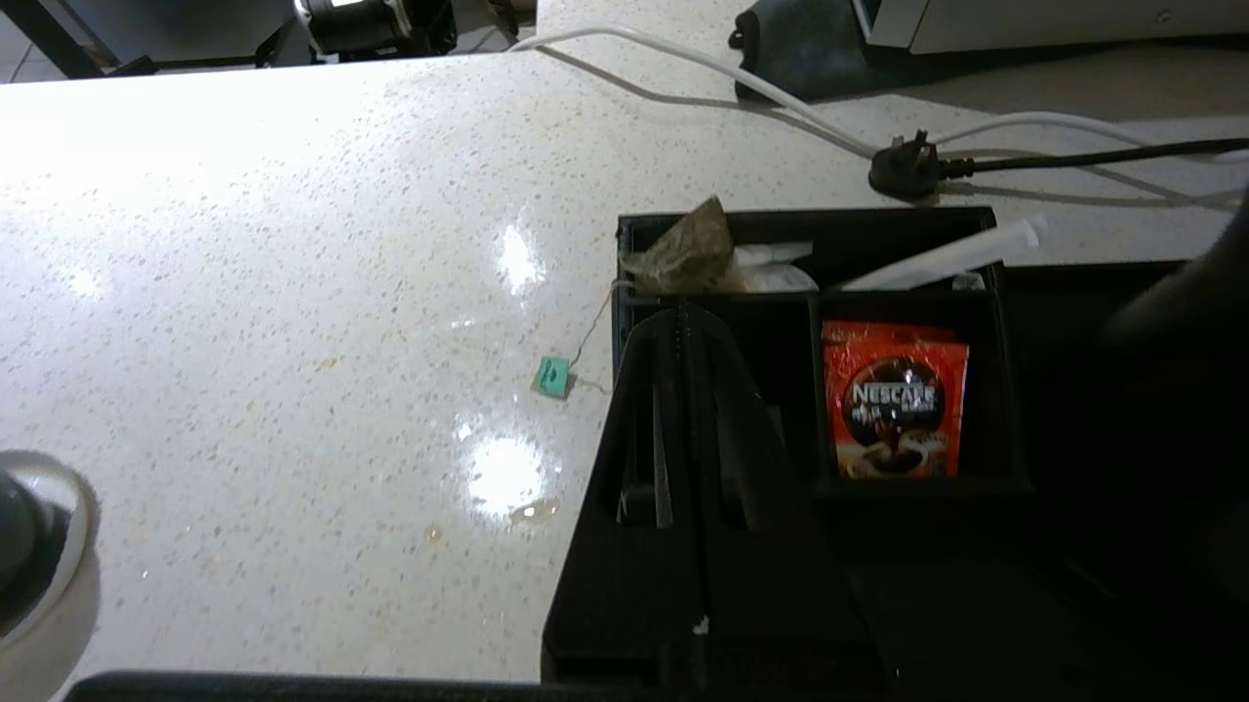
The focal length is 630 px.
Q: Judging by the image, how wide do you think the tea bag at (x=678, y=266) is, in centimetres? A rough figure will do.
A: 3 cm
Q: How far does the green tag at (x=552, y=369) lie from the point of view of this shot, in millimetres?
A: 337 mm
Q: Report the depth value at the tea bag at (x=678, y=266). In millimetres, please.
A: 249 mm
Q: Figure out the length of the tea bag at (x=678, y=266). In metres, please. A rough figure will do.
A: 0.04 m
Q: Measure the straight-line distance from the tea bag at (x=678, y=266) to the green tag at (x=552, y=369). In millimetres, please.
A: 115 mm
